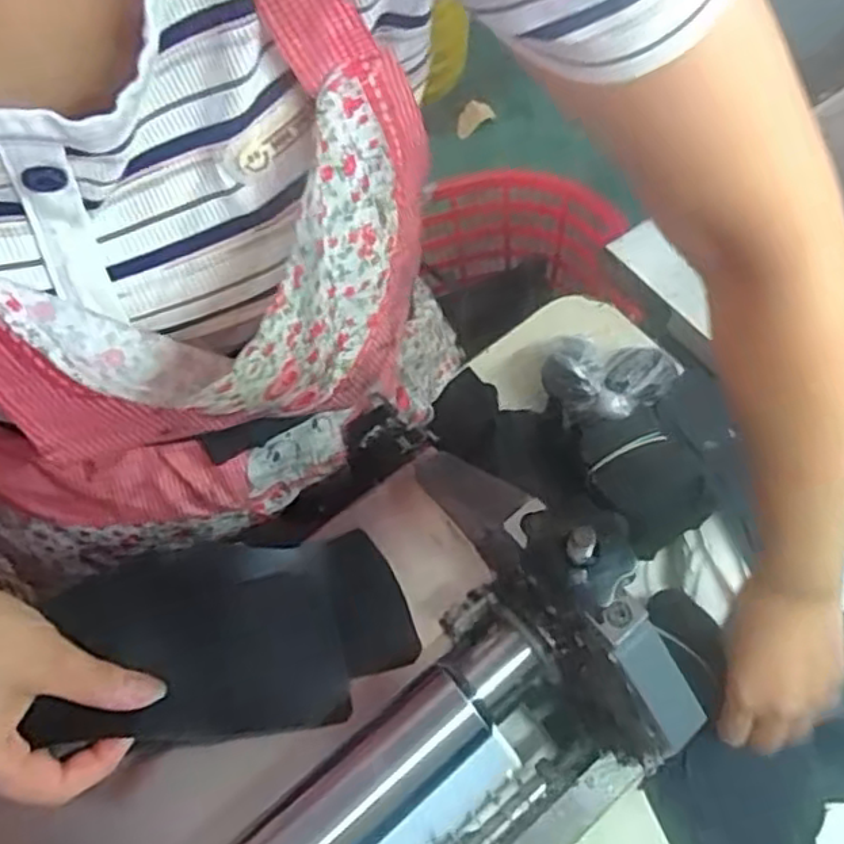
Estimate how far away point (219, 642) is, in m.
0.391
